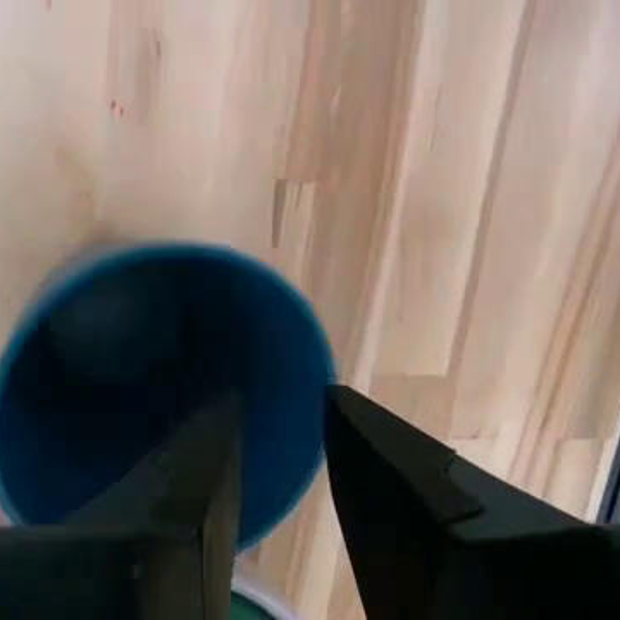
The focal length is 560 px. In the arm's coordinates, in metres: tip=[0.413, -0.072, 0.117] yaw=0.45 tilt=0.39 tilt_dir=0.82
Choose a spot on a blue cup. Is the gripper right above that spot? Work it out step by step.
Blue cup: at (164, 326)
Spot straight below the gripper: (155, 305)
Offset right in the picture ≈ 0.003 m
Offset up in the picture ≈ -0.009 m
Picture right, in the arm's axes = (cos(yaw), sin(yaw)) = (cos(0.45), sin(0.45)) = (0.900, 0.435)
Picture up, in the arm's axes = (-sin(yaw), cos(yaw)) = (-0.435, 0.900)
Move = offset right × picture right + offset up × picture up = 0.003 × (0.900, 0.435) + (-0.009) × (-0.435, 0.900) = (0.007, -0.007) m
New position = tip + move = (0.413, -0.072) + (0.007, -0.007) = (0.420, -0.079) m
Length of the move = √(0.007² + (-0.007)²) = 0.010 m
Lined up (within 0.02 m)? 0.010 < 0.02, so yes
